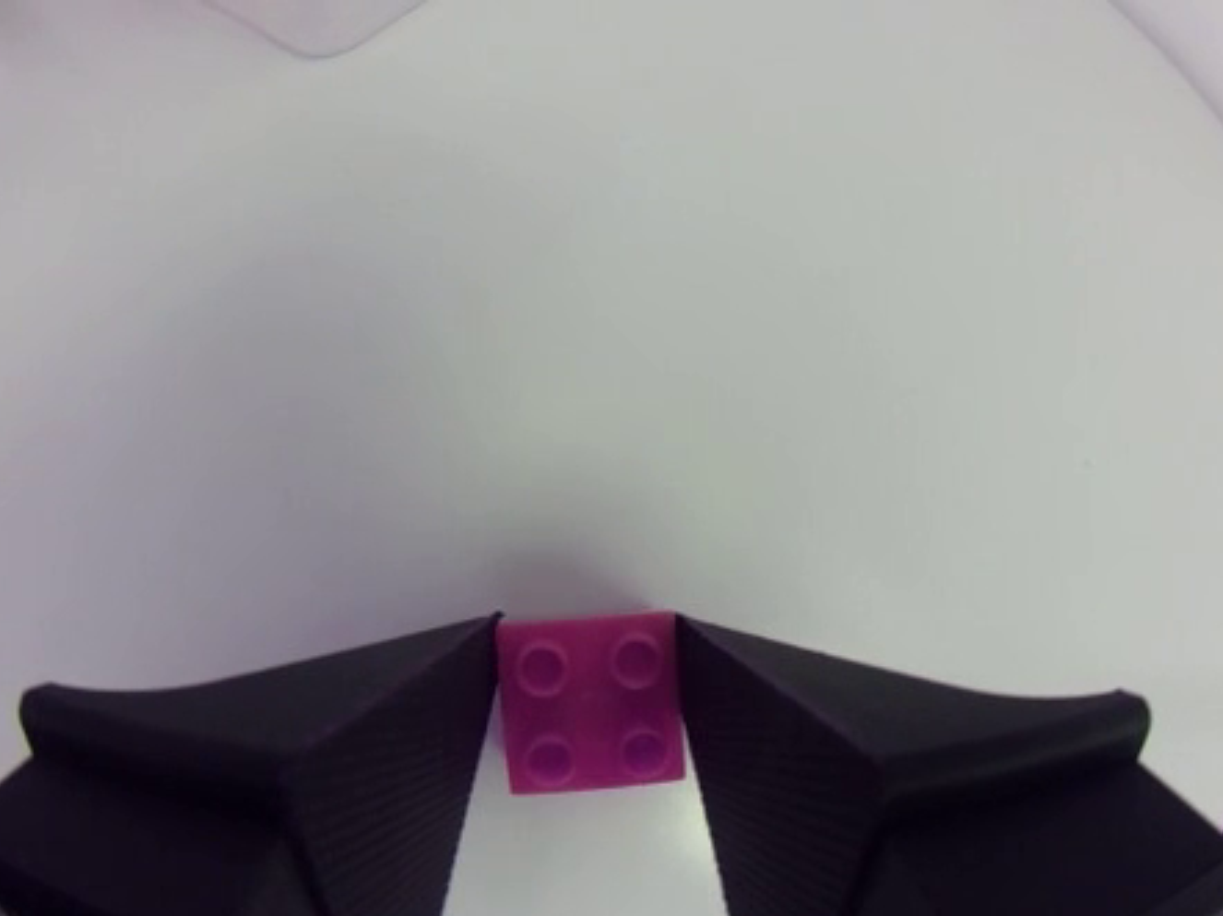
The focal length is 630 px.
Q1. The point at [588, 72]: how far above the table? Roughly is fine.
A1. 0 inches

